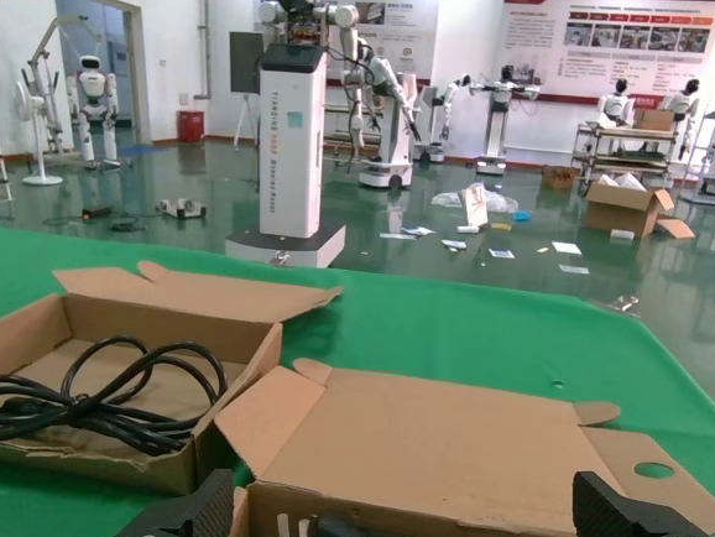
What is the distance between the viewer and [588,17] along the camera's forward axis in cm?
624.9

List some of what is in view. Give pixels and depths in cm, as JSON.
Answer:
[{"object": "raised lid", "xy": [464, 446], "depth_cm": 36.2}]

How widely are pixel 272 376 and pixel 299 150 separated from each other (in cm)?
223.0

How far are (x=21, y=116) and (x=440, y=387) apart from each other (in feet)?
19.615

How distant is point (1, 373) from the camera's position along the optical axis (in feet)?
1.469

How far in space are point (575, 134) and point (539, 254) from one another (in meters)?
3.836

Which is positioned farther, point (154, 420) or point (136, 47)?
point (136, 47)

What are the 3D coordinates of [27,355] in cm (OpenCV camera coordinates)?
(-32.5, 8.6, 47.7)

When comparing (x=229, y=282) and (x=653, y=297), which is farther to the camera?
(x=653, y=297)

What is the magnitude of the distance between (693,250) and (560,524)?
15.277 ft

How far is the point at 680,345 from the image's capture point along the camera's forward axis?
2354 mm

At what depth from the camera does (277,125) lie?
8.191 feet

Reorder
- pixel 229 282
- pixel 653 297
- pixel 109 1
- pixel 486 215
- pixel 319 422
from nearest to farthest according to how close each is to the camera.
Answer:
pixel 319 422, pixel 229 282, pixel 653 297, pixel 486 215, pixel 109 1

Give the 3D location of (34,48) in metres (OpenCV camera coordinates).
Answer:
(-3.353, -2.275, 5.093)

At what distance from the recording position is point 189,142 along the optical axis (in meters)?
7.183

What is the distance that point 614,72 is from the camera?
6.333m

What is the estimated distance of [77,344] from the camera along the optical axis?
1.709ft

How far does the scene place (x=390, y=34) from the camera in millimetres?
6804
